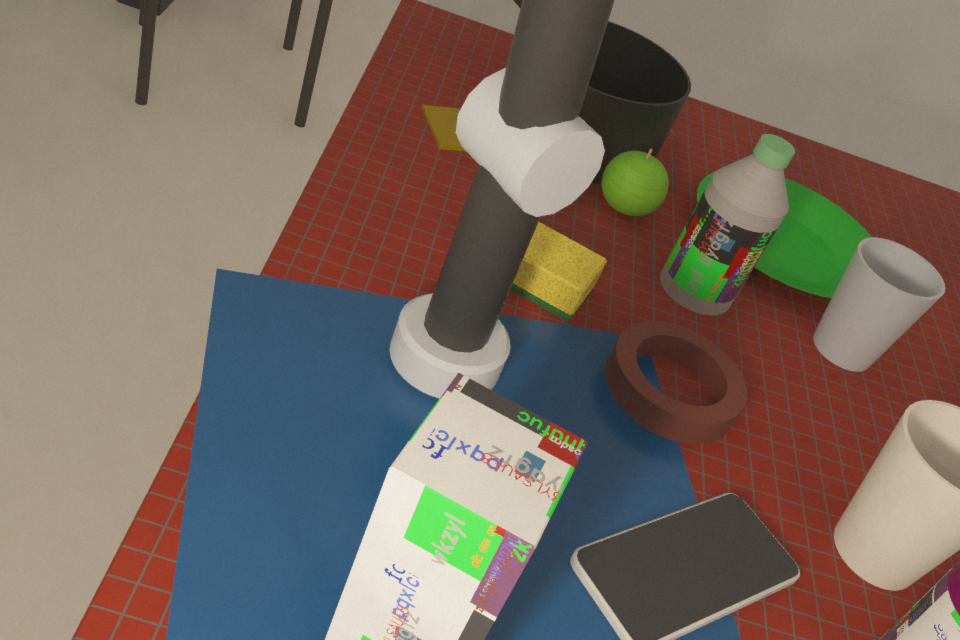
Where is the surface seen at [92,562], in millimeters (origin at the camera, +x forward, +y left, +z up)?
(1541, 581, -363)

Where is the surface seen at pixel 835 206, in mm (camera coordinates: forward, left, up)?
(1083, -374, 120)

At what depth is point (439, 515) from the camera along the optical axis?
0.41 meters

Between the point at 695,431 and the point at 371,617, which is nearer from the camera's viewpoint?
the point at 371,617

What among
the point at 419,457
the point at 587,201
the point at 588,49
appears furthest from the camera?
the point at 587,201

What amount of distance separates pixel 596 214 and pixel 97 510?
1.03 m

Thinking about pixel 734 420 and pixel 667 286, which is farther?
pixel 667 286

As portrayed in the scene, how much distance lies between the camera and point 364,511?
63.5 centimetres

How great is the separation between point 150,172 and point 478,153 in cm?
180.5

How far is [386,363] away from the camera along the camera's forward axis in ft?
2.42

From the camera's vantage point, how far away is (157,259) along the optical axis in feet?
6.78

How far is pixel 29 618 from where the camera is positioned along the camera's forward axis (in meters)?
1.45

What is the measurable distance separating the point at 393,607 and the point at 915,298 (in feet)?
1.86

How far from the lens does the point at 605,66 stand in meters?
1.10

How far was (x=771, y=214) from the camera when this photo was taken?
0.84 meters

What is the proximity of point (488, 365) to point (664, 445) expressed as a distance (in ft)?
0.50

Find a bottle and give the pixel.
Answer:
(729, 229)

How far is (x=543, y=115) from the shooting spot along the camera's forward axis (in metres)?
0.59
